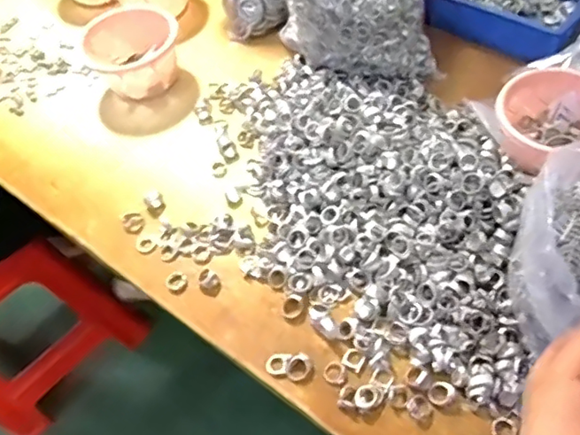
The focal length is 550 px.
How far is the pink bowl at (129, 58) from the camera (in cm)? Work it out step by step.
Opposite edges: (81, 49), (175, 49)
Actual size: about 14.8 cm
Size in the image = 175 - 81 = 94 px
Distance = focal length * actual size / size in the image = 550 * 14.8 / 94 = 86.6 cm
